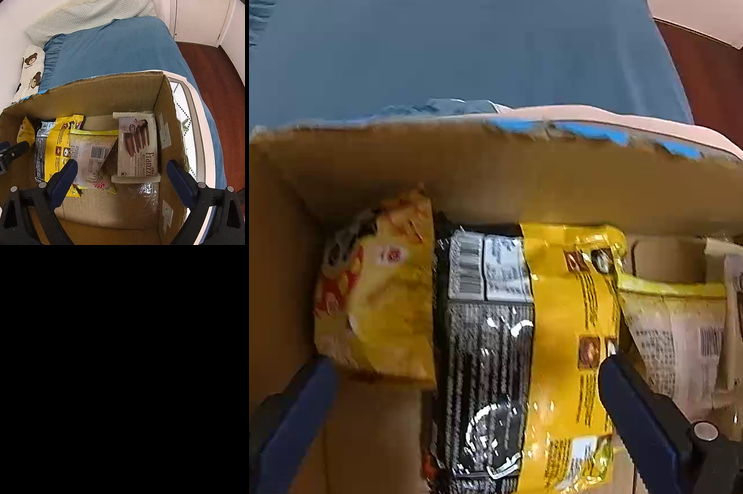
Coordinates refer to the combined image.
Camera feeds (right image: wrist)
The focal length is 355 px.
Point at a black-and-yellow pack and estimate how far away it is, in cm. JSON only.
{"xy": [521, 356], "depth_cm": 15.2}
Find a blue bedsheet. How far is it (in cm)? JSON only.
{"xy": [440, 16], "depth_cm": 60.5}
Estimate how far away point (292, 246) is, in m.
0.136
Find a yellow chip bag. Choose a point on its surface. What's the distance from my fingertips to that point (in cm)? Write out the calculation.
Where the fingertips would meet: pixel (464, 348), depth: about 13.1 cm
Yellow chip bag: pixel (377, 293), depth: about 12.7 cm
Forward = object depth - fingertip depth = 12.7 - 13.1 = -0.4 cm
Right of the fingertips: about -3.2 cm
Down from the fingertips: about -2.1 cm
Straight-line distance = sqrt(forward^2 + right^2 + down^2) = sqrt((-0.4)^2 + (-3.2)^2 + (-2.1)^2) = 3.8 cm
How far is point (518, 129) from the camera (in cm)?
9.8
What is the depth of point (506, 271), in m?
0.161
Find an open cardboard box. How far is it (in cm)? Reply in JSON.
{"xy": [256, 269], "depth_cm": 11.1}
